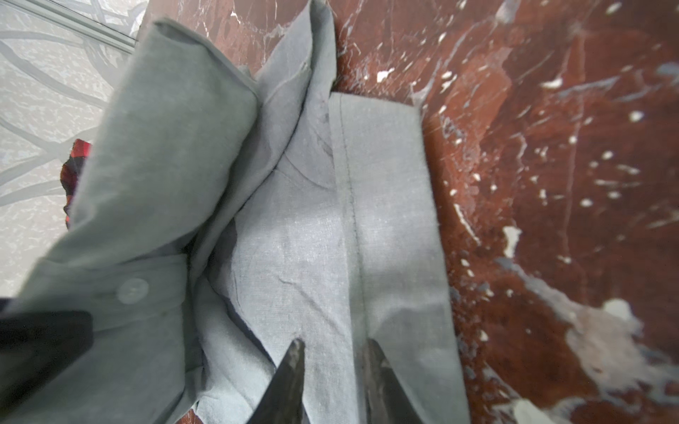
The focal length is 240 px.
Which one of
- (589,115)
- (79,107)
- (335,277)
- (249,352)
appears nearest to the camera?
(589,115)

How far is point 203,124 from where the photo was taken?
12.8cm

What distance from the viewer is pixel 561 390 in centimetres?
7.3

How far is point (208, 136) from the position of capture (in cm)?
13.1

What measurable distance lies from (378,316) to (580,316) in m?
0.063

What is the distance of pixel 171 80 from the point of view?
0.120m

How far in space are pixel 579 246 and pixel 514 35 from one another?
7.1 cm

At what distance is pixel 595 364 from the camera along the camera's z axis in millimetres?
69

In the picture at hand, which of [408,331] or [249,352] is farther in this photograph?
[249,352]

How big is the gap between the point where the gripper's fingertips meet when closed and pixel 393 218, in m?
0.056

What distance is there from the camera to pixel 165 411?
0.152 m

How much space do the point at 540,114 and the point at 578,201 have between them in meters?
0.029

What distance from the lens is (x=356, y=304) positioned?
0.103m

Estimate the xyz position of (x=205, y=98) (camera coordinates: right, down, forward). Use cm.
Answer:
(-6.7, -5.7, 12.7)

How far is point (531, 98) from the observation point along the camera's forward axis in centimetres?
8.1

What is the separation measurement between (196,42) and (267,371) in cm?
18.2

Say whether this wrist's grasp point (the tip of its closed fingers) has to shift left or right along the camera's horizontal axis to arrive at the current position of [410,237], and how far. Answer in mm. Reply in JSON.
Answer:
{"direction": "right", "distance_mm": 33}

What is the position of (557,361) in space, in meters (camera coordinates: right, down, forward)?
(0.071, 0.043, 0.074)

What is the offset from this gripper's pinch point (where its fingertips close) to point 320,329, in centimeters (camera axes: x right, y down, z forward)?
(-0.5, 0.6, 2.9)

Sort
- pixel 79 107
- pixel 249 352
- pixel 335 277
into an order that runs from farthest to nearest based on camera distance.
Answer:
1. pixel 79 107
2. pixel 249 352
3. pixel 335 277

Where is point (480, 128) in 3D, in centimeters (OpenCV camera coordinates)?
(5.7, -3.0, 9.1)

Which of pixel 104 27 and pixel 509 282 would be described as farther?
pixel 104 27

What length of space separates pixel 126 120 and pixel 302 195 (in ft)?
0.296

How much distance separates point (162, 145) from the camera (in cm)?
11.9

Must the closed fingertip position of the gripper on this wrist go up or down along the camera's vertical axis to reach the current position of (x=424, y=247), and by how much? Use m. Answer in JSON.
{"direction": "up", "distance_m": 0.038}
